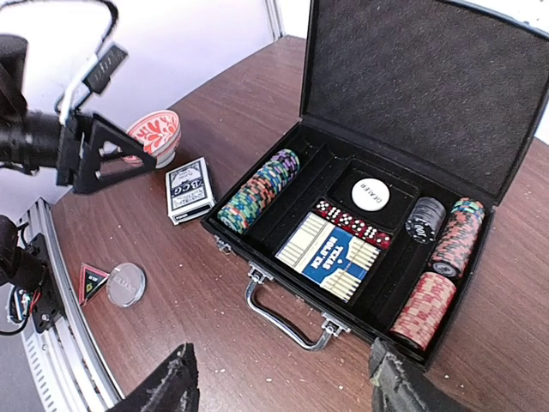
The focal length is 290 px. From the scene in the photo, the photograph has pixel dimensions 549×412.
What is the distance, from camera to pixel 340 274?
0.921 feet

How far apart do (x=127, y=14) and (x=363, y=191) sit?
0.551 meters

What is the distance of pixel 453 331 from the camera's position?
0.246 metres

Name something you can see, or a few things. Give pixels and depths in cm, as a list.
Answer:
- boxed deck (334,251): 29.5 cm
- white dealer button (371,195): 34.7 cm

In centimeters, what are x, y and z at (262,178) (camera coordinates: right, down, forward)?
(-2.0, -3.1, 34.8)

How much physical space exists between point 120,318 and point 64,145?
0.755 feet

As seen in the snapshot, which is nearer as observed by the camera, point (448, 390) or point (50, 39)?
point (448, 390)

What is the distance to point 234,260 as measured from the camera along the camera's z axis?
0.342 metres

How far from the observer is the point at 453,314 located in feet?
0.760

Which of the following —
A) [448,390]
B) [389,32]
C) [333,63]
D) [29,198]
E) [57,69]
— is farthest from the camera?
[29,198]

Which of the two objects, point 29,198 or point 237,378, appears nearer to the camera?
point 237,378

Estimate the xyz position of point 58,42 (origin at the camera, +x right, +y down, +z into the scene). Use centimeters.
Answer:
(-40.3, -29.6, 36.9)

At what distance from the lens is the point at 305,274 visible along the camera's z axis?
0.288m

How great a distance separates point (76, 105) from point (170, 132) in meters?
0.245

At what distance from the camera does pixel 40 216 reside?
0.459 meters

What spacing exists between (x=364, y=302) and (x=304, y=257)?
0.251 feet

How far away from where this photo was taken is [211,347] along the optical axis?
286mm

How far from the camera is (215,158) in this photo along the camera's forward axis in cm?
44.7
